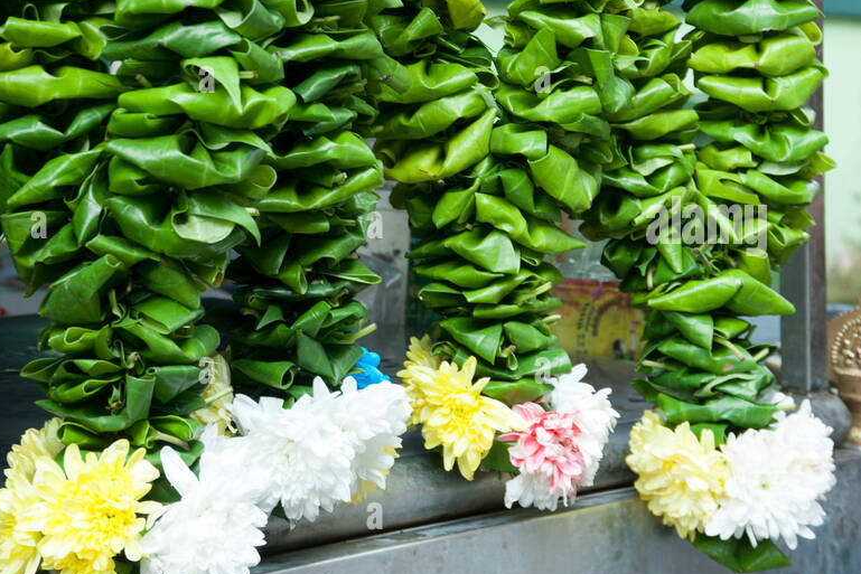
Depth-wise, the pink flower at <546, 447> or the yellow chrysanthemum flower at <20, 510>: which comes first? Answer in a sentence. Between the pink flower at <546, 447> and the yellow chrysanthemum flower at <20, 510>, the one that comes first in depth is the yellow chrysanthemum flower.
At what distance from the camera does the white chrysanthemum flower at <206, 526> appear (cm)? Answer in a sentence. Measured from the camera, the white chrysanthemum flower at <206, 526> is 81 centimeters away.
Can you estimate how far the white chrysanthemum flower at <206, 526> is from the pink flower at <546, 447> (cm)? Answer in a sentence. The pink flower at <546, 447> and the white chrysanthemum flower at <206, 526> sit about 23 centimeters from each other.
